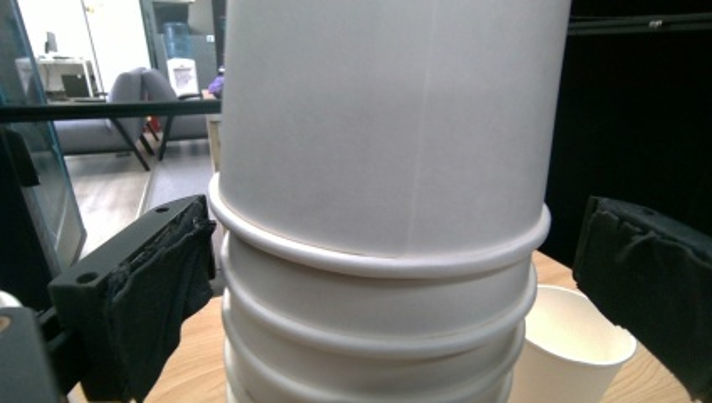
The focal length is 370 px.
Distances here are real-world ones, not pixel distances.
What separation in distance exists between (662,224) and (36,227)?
155.6 centimetres

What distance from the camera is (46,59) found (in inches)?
144.16

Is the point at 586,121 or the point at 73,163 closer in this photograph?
the point at 586,121

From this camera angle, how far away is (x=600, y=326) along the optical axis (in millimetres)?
285

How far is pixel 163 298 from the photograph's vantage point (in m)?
0.07

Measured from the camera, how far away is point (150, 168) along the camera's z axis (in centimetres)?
301.2

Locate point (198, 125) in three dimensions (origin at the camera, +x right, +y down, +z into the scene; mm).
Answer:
(-1394, -684, 3240)

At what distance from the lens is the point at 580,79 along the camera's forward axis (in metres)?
1.21

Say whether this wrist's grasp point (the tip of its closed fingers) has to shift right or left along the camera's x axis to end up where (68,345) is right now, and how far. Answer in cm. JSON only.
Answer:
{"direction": "left", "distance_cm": 5.6}

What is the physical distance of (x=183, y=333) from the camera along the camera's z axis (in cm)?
40.4

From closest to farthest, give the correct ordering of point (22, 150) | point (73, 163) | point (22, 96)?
point (22, 150) < point (22, 96) < point (73, 163)

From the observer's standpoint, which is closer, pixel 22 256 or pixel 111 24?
pixel 22 256

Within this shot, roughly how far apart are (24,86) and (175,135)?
2043 millimetres

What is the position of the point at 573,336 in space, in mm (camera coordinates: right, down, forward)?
(178, 110, 295)

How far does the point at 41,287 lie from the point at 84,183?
1.75 m

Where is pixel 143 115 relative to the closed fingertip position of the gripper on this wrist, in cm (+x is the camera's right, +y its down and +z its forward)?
(-58.8, -23.9, 87.8)

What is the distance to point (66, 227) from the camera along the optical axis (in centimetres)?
153.6

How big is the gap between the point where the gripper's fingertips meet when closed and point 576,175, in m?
1.36

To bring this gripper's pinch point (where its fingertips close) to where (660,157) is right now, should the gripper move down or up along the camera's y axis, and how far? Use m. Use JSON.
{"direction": "up", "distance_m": 0.126}

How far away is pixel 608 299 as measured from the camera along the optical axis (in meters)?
0.08

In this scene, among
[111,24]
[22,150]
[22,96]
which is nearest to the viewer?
[22,150]

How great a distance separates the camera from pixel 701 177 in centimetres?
92.3

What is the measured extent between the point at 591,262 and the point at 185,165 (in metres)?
3.41

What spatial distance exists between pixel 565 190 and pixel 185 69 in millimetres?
4384

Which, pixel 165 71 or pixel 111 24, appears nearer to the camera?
pixel 111 24

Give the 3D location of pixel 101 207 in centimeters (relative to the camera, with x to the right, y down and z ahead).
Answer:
(-160.3, 3.6, 228.5)
